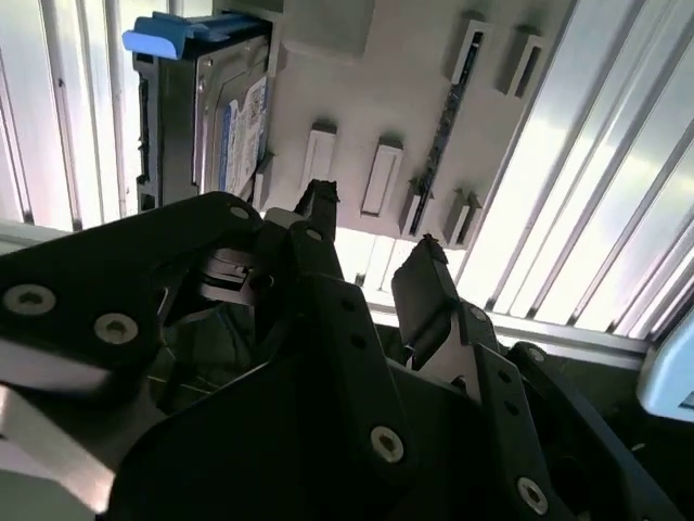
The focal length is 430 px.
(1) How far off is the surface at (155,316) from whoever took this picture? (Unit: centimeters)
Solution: 6.9 centimeters
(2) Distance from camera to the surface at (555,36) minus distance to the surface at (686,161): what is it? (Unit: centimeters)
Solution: -4.1 centimeters
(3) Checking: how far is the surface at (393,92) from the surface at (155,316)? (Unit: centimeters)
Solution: 25.4 centimeters
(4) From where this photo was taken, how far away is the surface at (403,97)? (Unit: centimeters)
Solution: 28.5 centimeters
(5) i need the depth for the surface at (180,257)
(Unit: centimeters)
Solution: 8.5 centimeters
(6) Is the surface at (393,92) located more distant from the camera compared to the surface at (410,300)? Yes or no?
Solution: yes
